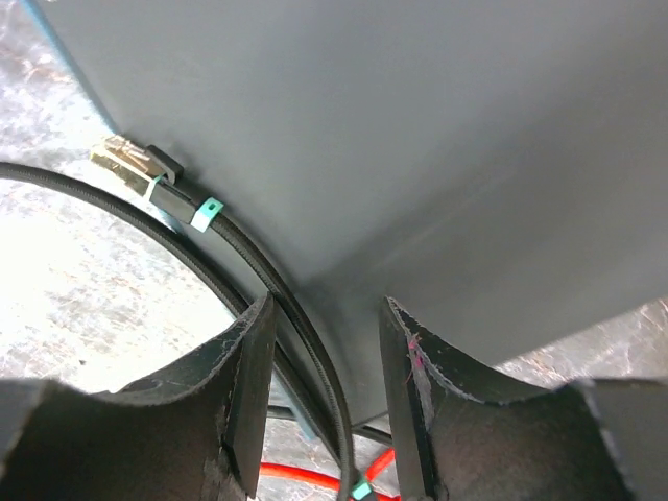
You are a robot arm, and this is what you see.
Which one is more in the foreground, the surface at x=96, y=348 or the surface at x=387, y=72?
The surface at x=387, y=72.
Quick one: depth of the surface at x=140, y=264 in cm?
20.0 cm.
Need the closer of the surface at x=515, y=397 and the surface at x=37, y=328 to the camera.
The surface at x=515, y=397.
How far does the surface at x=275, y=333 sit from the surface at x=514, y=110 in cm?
11.1 cm.
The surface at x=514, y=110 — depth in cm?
13.2 cm.
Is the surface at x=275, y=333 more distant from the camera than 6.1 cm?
Yes.
